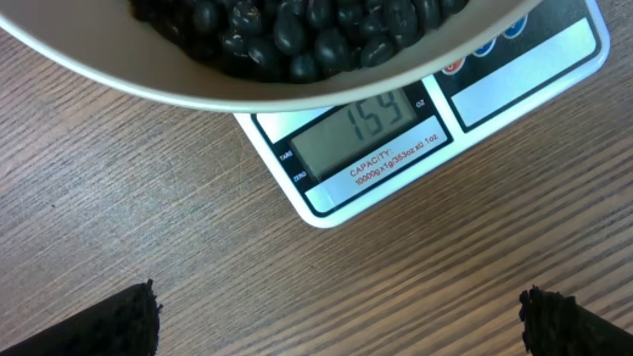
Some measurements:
Only counting the approach direction, the beans @ 301,10 is forward of the fingertip plane by three inches.
To reach the scale @ 514,77, the hand has to go right.
In the photo, the beans @ 301,10 is found to the left of the gripper.
